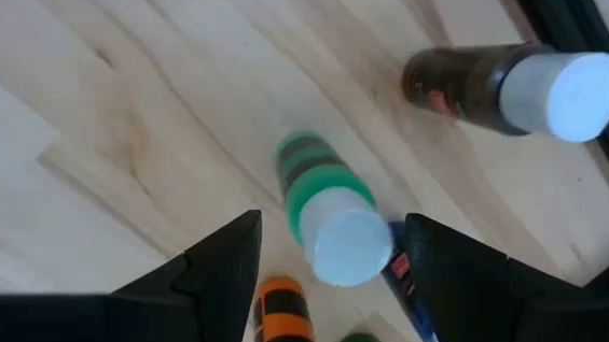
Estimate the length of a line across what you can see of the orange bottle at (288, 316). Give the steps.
True size ≈ 3.0 cm
Endpoints: (256, 317), (308, 316)
Apparent size = √((308 − 256)² + (317 − 316)²) = 52 px
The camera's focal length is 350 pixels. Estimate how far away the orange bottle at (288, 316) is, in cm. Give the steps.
Depth = focal length × true size / apparent size = 350 × 3.0 / 52 = 20.2 cm
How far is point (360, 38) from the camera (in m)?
0.188
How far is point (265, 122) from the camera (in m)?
0.194
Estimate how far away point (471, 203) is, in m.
0.228
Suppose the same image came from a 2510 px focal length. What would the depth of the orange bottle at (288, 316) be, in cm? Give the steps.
Depth = focal length × true size / apparent size = 2510 × 3.0 / 52 = 144.8 cm
